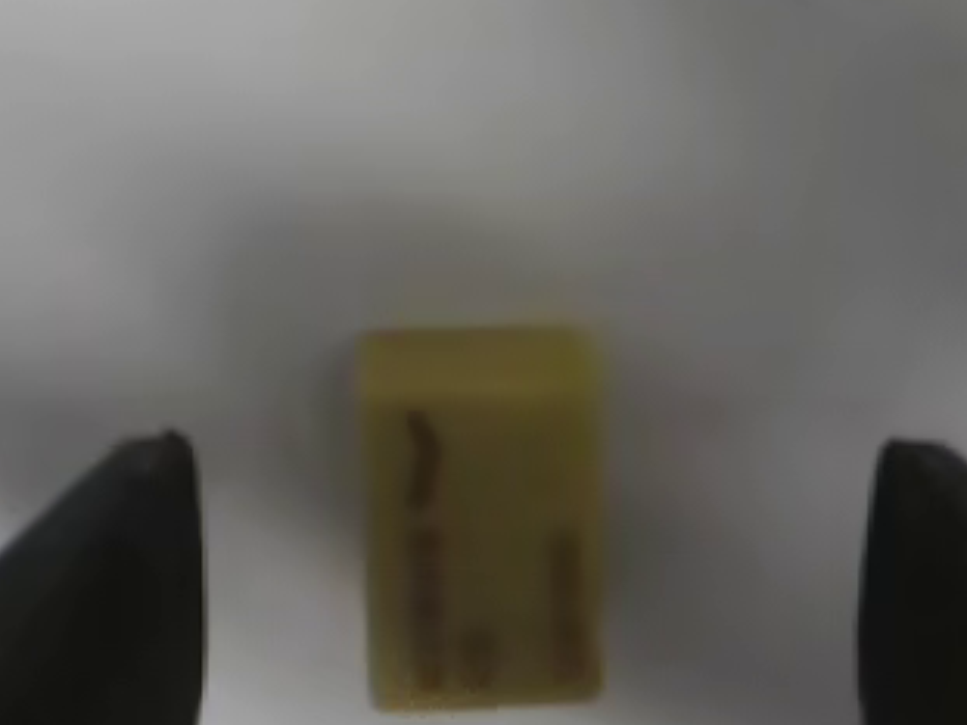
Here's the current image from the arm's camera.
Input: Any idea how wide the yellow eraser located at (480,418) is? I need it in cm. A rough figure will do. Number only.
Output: 2
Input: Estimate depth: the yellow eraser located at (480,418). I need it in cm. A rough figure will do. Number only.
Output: 13
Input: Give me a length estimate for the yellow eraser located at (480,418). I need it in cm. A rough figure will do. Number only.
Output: 3
